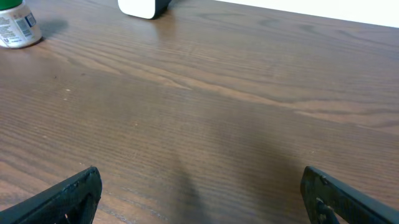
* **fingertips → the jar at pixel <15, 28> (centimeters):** 40.7
